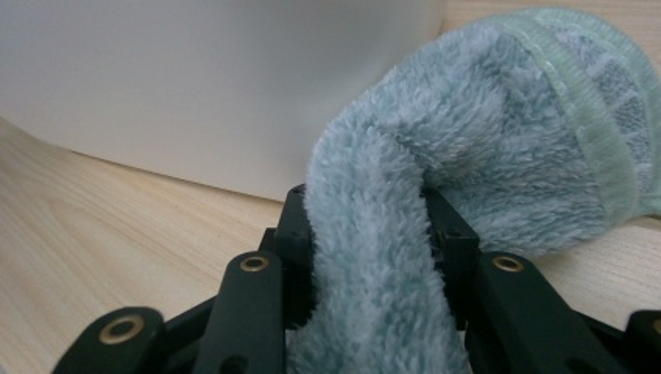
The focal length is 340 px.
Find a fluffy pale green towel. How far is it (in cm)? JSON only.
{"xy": [484, 148], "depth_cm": 8.0}
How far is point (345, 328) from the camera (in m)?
0.061
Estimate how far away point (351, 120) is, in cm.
8.1
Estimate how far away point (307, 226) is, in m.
0.079
